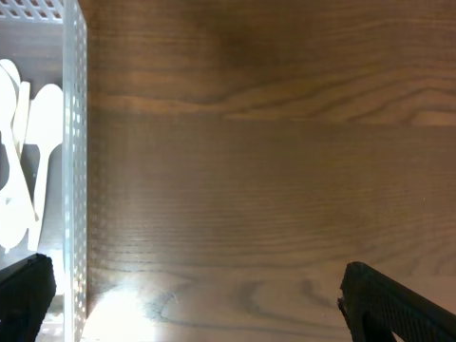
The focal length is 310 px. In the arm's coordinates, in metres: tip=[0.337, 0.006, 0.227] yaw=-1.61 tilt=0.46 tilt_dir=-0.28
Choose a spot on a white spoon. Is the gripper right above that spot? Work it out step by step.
White spoon: at (45, 124)
Where the gripper would land: (171, 205)
Offset right in the image ~ -0.128 m
Offset up in the image ~ 0.083 m
Image right, in the arm's axes = (cos(yaw), sin(yaw)) = (cos(-1.61), sin(-1.61)) = (-0.039, -0.999)
Image up, in the arm's axes = (-sin(yaw), cos(yaw)) = (0.999, -0.039)
Move = offset right * image right + offset up * image up = -0.128 * (-0.039, -0.999) + 0.083 * (0.999, -0.039) = (0.088, 0.125) m
Goal = tip + move = (0.337, 0.006) + (0.088, 0.125) = (0.425, 0.131) m
Length of the move = sqrt(0.088**2 + 0.125**2) = 0.153 m
Lined up (within 0.02 m)? 0.153 >= 0.02, so no
